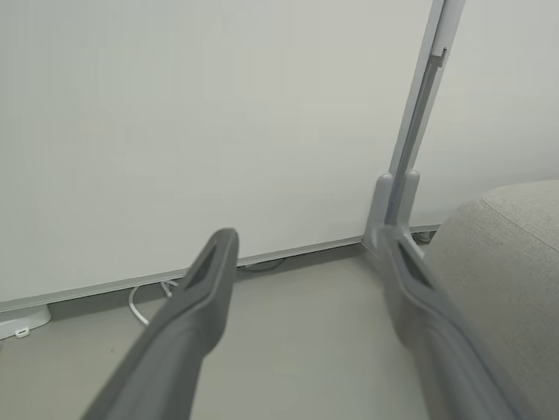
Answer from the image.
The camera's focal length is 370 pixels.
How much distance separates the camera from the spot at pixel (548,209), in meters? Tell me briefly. Roughly 0.461 m.
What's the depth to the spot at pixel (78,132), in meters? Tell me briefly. Roughly 0.539 m from the viewpoint.
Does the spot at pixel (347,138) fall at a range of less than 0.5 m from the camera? No
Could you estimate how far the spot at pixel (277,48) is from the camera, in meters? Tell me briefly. It's about 0.578 m away.
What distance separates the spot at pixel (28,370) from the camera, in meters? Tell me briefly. Close to 0.605 m.
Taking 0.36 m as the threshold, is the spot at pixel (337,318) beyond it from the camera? Yes
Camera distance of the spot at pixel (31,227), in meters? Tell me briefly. Maybe 0.579 m.
